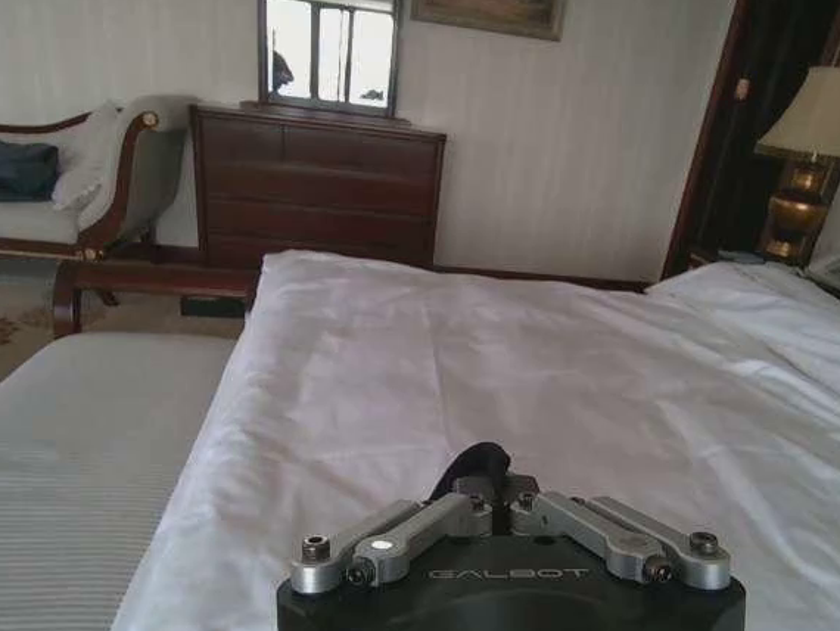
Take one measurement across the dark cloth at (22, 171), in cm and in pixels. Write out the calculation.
Actual span: about 24.6 cm
Opposite edges: (22, 145), (22, 201)
Apparent span = 201 - 145 = 56 px
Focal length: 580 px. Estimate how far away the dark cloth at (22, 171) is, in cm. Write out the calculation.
Depth = focal length * actual span / apparent span = 580 * 24.6 / 56 = 254.8 cm
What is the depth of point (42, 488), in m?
0.854
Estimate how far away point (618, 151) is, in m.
3.383
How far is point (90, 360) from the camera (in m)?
1.222
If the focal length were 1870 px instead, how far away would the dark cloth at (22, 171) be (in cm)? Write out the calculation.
Depth = focal length * actual span / apparent span = 1870 * 24.6 / 56 = 821.5 cm
